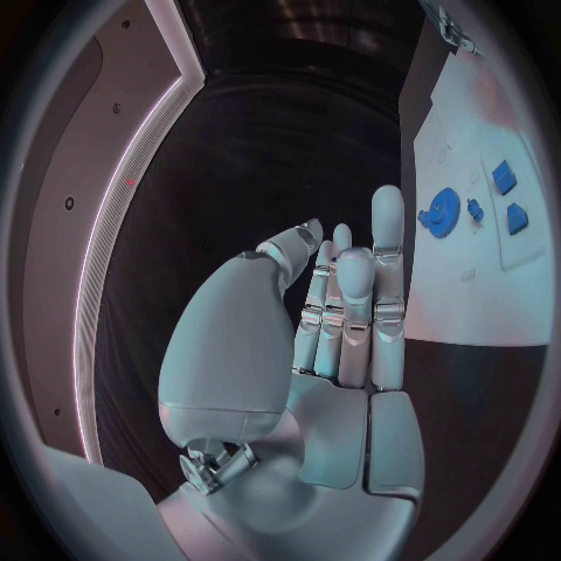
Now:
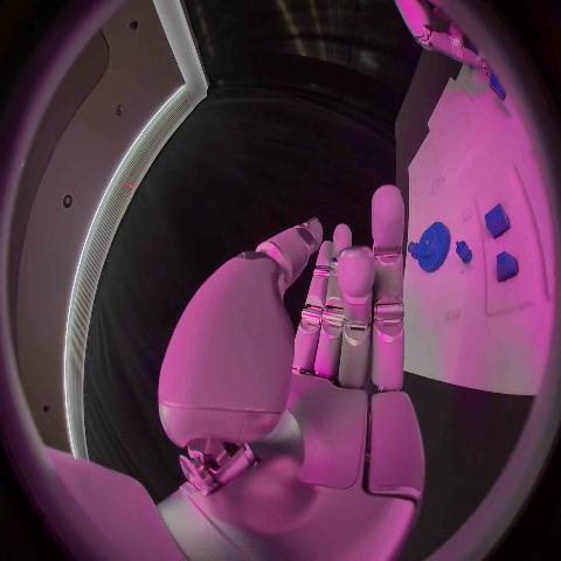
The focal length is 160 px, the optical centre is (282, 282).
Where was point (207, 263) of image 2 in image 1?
[213, 251]
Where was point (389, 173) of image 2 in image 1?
[394, 151]
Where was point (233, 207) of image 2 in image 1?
[237, 193]
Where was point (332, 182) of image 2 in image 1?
[336, 163]
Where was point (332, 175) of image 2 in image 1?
[336, 156]
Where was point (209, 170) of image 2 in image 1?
[211, 159]
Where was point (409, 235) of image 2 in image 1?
[418, 205]
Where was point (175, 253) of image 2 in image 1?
[181, 244]
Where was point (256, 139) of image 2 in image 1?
[257, 125]
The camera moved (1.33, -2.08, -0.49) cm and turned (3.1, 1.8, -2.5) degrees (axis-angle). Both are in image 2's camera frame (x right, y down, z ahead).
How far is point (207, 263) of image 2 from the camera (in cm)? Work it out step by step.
Same point in image 1: (213, 251)
Lens distortion: too large to triangulate
Depth by eye ≈ 66.0 cm
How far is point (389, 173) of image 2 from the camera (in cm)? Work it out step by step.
Same point in image 1: (394, 151)
Lens distortion: too large to triangulate
Depth by eye ≈ 62.8 cm
